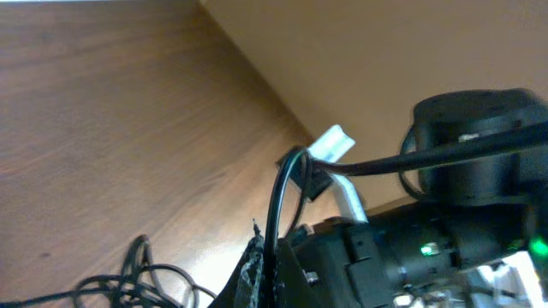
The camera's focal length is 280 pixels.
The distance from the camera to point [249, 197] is 55.8 cm.
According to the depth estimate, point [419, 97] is 67.3 cm from the camera.
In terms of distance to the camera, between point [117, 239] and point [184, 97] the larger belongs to point [184, 97].
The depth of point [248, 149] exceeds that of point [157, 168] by 17.2 cm.
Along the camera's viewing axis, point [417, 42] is 62.2 cm out.
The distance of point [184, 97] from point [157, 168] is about 18.3 cm.
